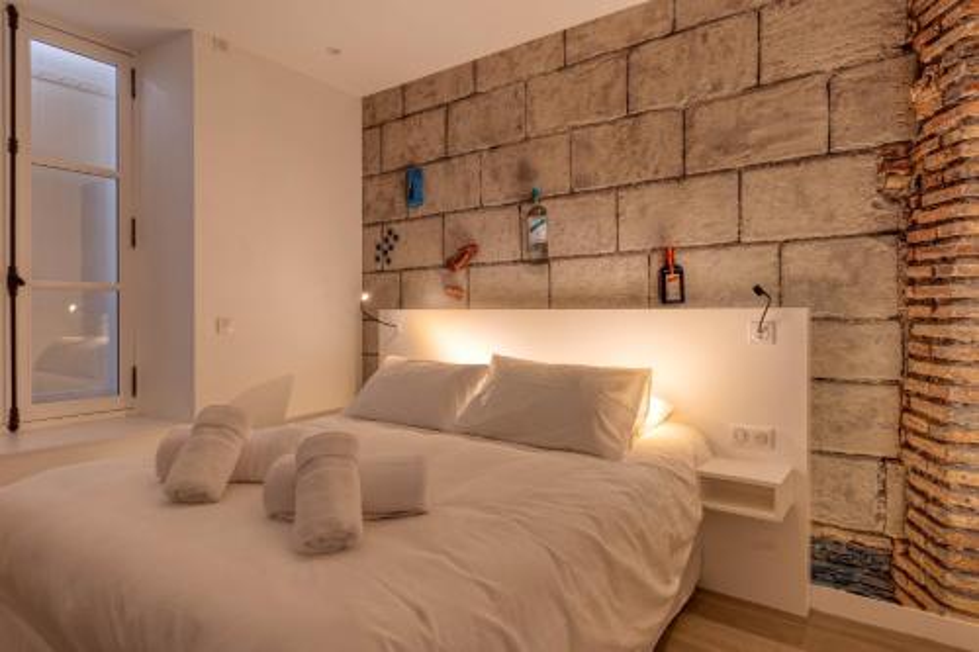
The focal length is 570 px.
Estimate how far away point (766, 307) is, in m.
2.32
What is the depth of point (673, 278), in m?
2.59
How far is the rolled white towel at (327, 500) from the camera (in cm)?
132.2
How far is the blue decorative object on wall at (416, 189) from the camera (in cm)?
354.3
